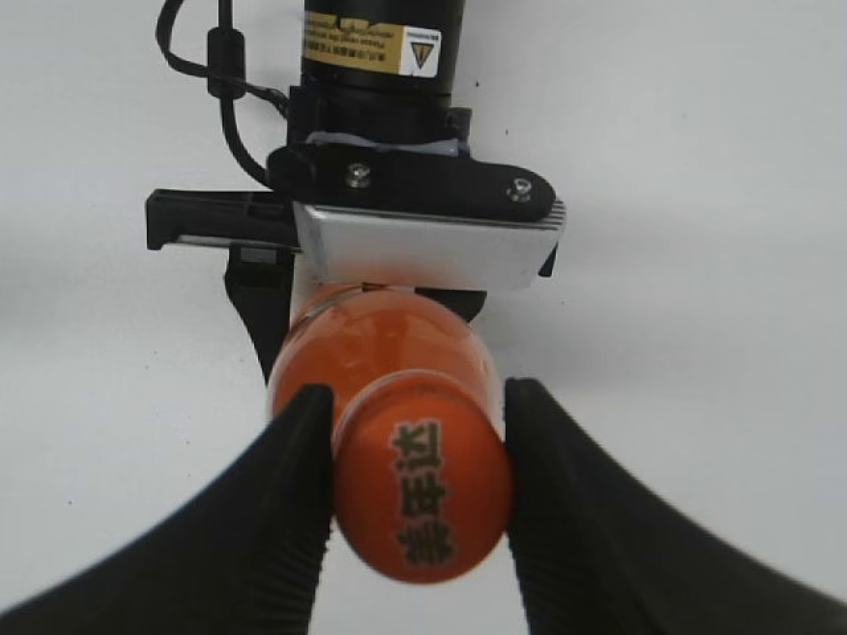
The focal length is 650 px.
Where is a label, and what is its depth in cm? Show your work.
Position in the image: (351, 42)
Opposite edges: (305, 36), (440, 56)
Span in the image = √((440 - 305)² + (56 - 36)²) = 136 px
Real span ≈ 4.5 cm
Distance = focal length · real span / span in the image = 650 · 4.5 / 136 = 21.5 cm
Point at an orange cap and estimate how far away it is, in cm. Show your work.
Position in the image: (421, 476)
Opposite edges: (422, 372), (422, 582)
Span in the image = 582 - 372 = 210 px
Real span ≈ 3.2 cm
Distance = focal length · real span / span in the image = 650 · 3.2 / 210 = 9.9 cm
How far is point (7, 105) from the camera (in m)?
0.312
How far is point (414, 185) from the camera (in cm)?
16.5
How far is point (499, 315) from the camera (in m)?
0.357
